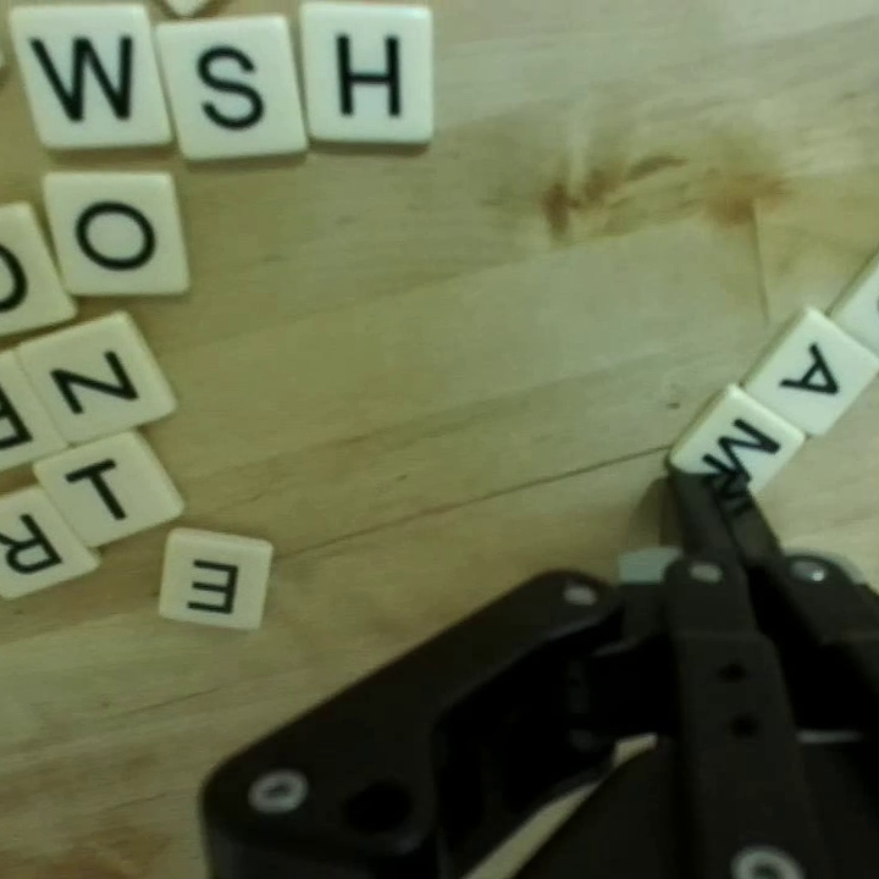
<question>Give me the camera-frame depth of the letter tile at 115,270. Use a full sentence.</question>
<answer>The letter tile at 115,270 lies at roughly 14.0 centimeters from the camera.</answer>
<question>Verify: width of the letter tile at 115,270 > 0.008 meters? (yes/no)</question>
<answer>yes</answer>
